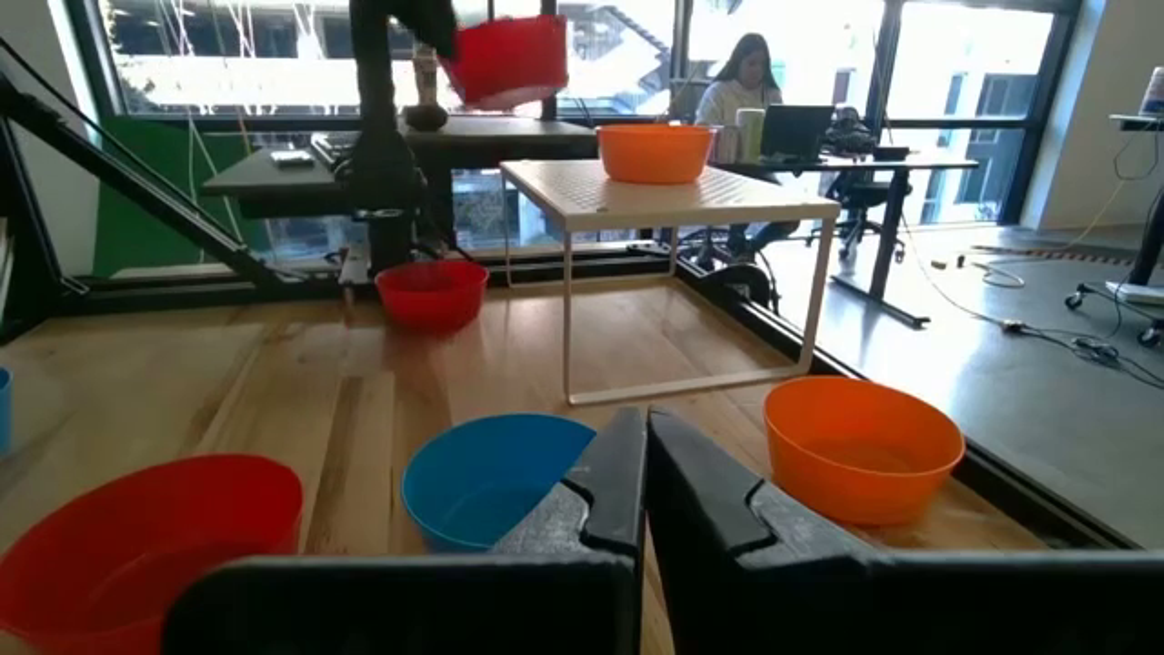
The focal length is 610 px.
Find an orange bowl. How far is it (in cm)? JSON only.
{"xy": [652, 153], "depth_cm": 53.8}
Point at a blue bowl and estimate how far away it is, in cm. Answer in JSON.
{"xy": [486, 470], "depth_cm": 37.3}
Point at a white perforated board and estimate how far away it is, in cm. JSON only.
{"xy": [595, 202], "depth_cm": 46.0}
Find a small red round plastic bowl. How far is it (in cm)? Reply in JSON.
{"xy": [99, 570], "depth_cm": 29.8}
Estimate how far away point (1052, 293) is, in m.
3.102
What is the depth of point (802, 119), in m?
2.515
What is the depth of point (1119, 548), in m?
0.320
